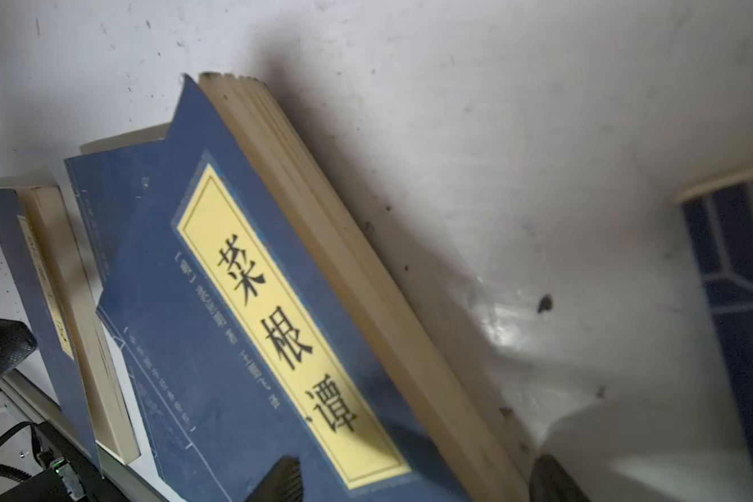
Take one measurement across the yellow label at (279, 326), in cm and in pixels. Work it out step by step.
Actual size ≈ 9.2 cm
Edge pixels: (192, 194), (381, 480)
Size in pixels = √((381 − 192)² + (480 − 194)²) = 343 px
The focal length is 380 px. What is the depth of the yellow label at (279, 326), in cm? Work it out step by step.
Distance from the camera = focal length × actual size ÷ size in pixels = 380 × 9.2 ÷ 343 = 10.2 cm
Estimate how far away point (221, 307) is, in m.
0.120
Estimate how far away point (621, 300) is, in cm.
8.0
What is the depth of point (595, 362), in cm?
8.6
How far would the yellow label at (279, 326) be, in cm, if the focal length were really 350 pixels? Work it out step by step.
Distance from the camera = focal length × actual size ÷ size in pixels = 350 × 9.2 ÷ 343 = 9.4 cm
